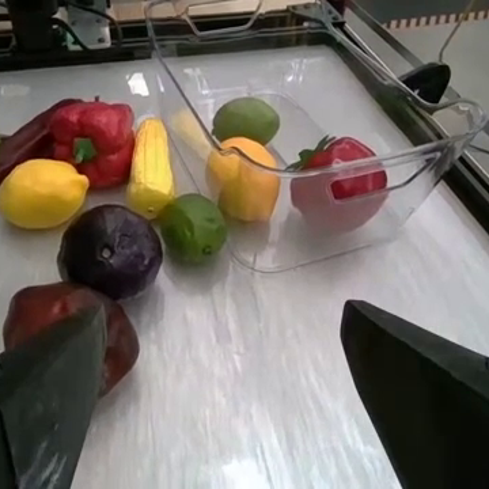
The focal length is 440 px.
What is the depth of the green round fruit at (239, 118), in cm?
39.9
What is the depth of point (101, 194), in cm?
38.6
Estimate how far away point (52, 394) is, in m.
0.077
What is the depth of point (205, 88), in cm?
50.2
